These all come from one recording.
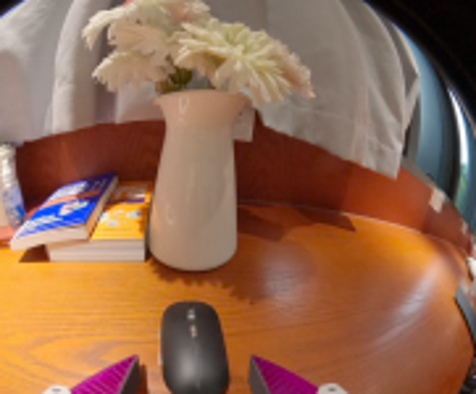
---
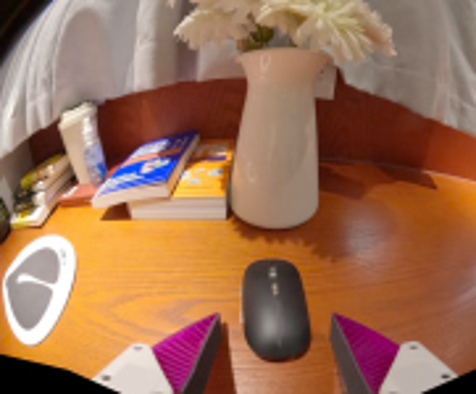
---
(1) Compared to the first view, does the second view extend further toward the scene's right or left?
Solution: left
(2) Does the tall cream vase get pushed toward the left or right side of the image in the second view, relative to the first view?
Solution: right
